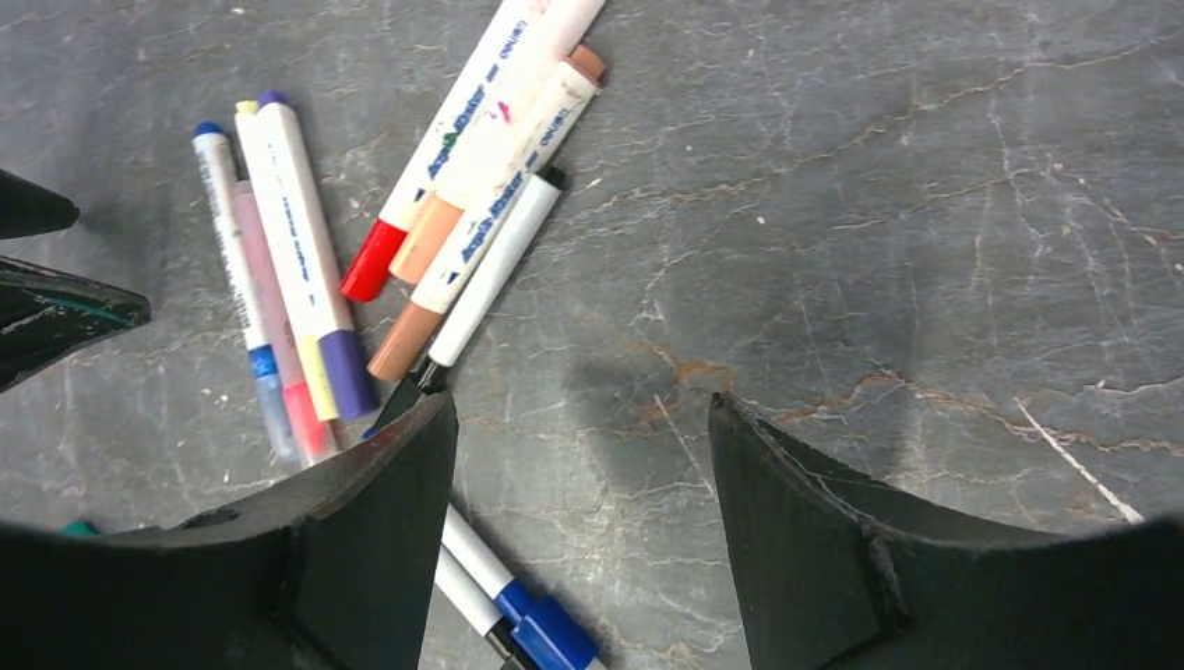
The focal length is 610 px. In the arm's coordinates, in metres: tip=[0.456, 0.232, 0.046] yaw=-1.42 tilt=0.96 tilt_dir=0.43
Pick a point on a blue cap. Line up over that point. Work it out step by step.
Blue cap: at (553, 638)
Where the gripper would land: (623, 395)
Error right in the image: about -0.020 m
Error up in the image: about -0.074 m
Image right, in the arm's axes = (cos(yaw), sin(yaw)) = (cos(-1.42), sin(-1.42)) = (0.150, -0.989)
Image up, in the arm's axes = (-sin(yaw), cos(yaw)) = (0.989, 0.150)
Move = error right * image right + error up * image up = -0.020 * (0.150, -0.989) + (-0.074) * (0.989, 0.150) = (-0.076, 0.009) m
New position = tip + move = (0.456, 0.232) + (-0.076, 0.009) = (0.380, 0.241) m
Length of the move = sqrt((-0.076)^2 + 0.009^2) = 0.077 m
Lined up before moving (within 0.02 m)? 0.077 >= 0.02, so no
